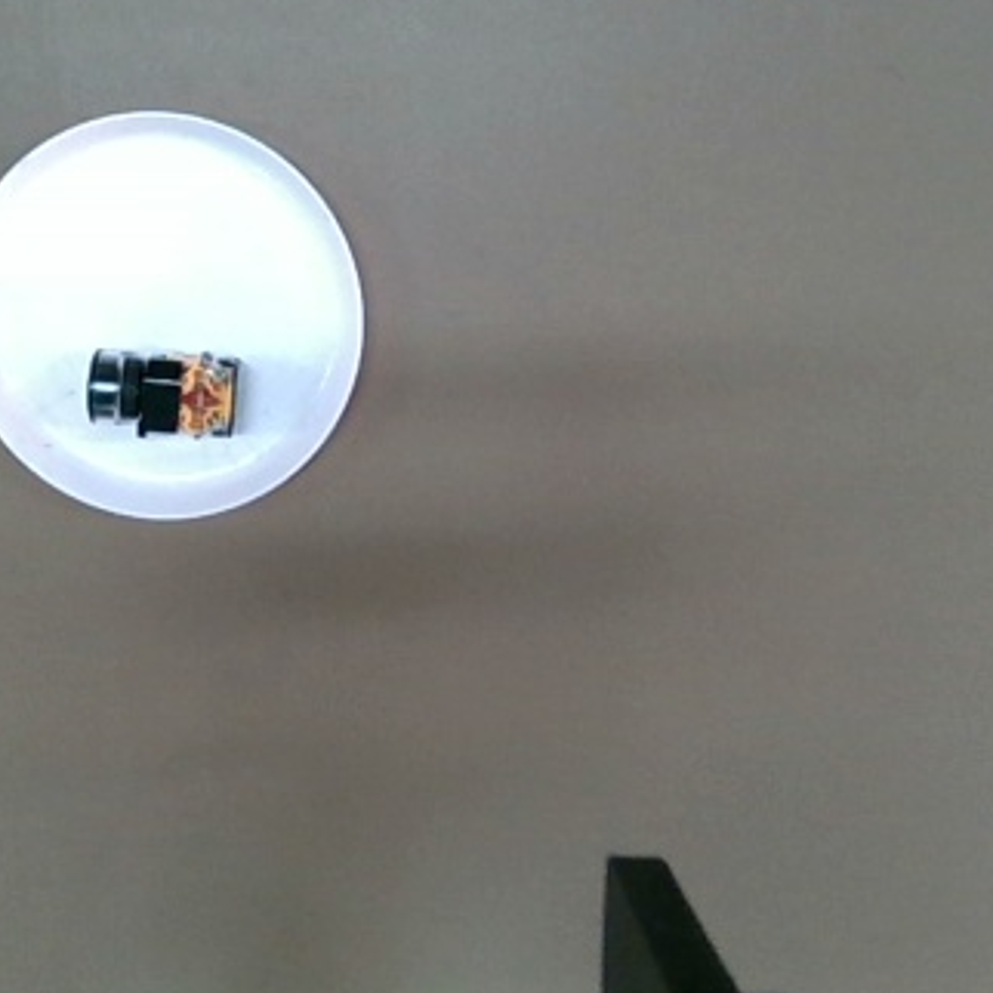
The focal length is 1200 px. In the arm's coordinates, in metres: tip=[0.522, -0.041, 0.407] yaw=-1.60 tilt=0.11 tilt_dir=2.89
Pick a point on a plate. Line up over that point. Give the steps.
Plate: at (146, 232)
Where the gripper would land: (331, 393)
Gap right in the picture ≈ -0.083 m
Gap up in the picture ≈ 0.074 m
Picture right, in the arm's axes = (cos(yaw), sin(yaw)) = (cos(-1.60), sin(-1.60)) = (-0.029, -1.000)
Picture up, in the arm's axes = (-sin(yaw), cos(yaw)) = (1.000, -0.029)
Move = gap right · picture right + gap up · picture up = -0.083 · (-0.029, -1.000) + 0.074 · (1.000, -0.029) = (0.076, 0.081) m
Goal = tip + move = (0.522, -0.041) + (0.076, 0.081) = (0.598, 0.040) m
Length of the move = √(0.076² + 0.081²) = 0.111 m
Lined up already (within 0.02 m)? 0.111 ≥ 0.02, so no
